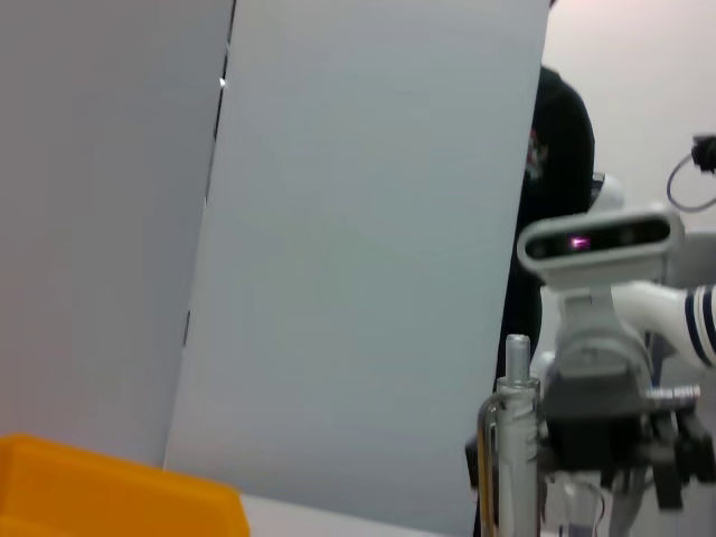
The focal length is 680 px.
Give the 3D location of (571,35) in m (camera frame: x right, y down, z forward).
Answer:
(0.892, -0.957, 2.786)

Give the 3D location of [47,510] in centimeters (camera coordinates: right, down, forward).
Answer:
(-21.3, 16.9, 48.4)

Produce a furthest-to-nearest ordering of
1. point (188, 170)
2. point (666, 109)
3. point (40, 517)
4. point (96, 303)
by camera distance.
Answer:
point (666, 109) > point (188, 170) > point (96, 303) > point (40, 517)

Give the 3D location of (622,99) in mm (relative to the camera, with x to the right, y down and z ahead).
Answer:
(1053, -668, 2664)

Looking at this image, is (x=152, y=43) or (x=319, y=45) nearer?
(x=152, y=43)

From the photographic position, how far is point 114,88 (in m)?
0.615

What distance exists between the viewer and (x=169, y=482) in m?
0.460

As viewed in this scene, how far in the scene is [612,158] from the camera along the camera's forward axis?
264.9 centimetres

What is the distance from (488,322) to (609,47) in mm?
2273

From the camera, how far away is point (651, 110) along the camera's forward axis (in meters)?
2.626

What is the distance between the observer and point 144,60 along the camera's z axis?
0.657 m

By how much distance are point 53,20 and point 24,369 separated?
0.273m

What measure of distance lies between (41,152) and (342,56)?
1.380ft

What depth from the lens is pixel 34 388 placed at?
1.857ft

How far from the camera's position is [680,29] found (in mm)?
2659

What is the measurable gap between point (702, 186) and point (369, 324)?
2.117 m

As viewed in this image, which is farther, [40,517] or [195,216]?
[195,216]

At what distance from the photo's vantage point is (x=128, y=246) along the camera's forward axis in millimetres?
678

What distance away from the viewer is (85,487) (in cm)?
47.7

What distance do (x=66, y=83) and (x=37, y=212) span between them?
10.6 cm

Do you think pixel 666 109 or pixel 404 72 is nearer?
pixel 404 72

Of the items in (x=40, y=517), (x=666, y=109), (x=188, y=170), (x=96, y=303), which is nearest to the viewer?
(x=40, y=517)

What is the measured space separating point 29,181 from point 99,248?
116 millimetres
